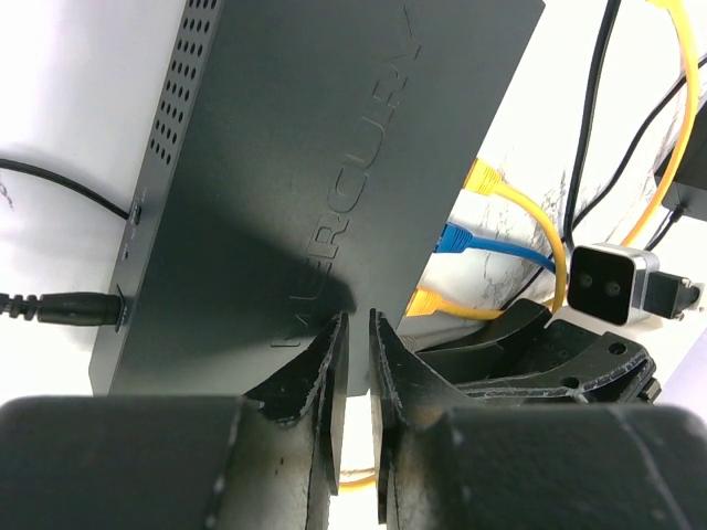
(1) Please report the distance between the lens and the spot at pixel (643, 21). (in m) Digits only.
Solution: 0.222
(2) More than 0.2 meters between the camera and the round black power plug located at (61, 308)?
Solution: No.
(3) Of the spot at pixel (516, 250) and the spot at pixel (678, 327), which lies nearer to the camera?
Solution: spot at pixel (516, 250)
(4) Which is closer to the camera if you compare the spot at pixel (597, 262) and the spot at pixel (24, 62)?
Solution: spot at pixel (24, 62)
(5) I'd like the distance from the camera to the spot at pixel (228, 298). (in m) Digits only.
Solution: 0.121
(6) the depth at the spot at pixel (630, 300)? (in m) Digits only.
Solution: 0.242
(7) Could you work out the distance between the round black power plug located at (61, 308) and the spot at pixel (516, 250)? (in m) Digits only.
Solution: 0.213
